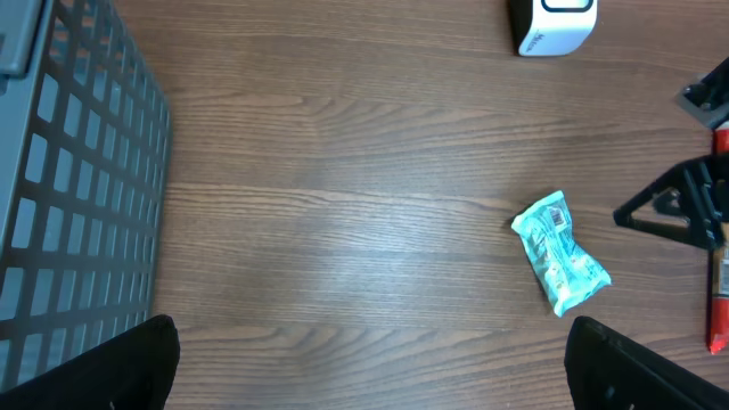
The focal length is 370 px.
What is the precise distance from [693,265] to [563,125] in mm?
251

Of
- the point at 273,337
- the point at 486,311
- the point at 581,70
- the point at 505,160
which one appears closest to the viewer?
the point at 273,337

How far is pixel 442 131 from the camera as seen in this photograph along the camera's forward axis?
48.6 centimetres

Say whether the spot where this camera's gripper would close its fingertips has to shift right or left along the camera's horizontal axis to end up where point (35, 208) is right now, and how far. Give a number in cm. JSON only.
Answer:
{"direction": "left", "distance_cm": 18.1}

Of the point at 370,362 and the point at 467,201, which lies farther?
the point at 467,201

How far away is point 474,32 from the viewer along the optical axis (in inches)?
20.61

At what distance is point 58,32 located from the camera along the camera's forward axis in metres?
0.22

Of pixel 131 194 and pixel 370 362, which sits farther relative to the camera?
pixel 370 362

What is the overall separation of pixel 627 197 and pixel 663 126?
0.13 meters

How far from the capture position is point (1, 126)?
18.8cm

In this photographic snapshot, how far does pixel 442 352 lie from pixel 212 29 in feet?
1.64

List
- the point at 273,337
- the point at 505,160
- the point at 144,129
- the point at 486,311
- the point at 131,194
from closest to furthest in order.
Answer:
the point at 131,194, the point at 144,129, the point at 273,337, the point at 486,311, the point at 505,160

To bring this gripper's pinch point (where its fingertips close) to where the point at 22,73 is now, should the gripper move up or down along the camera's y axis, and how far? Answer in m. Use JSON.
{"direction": "up", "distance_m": 0.104}

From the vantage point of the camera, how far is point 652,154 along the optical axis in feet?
1.69

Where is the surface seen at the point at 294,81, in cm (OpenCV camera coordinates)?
(-9.5, -16.1, 47.8)

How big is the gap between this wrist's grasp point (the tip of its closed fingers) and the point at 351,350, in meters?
0.35

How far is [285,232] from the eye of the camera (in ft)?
1.43

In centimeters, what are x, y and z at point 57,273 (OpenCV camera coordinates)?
(-18.8, 4.1, 22.2)

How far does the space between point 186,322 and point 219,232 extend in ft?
0.34

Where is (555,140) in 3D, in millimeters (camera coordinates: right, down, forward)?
(256, -89, 501)

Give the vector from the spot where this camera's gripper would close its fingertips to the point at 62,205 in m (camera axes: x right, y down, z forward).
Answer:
(-0.186, -0.034, 0.128)

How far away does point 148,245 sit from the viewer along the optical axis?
1.244 feet

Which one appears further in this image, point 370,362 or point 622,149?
point 622,149

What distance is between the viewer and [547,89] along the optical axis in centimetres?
51.7

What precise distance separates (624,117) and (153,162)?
0.61 metres

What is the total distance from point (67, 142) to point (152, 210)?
0.17m

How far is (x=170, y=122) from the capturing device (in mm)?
433
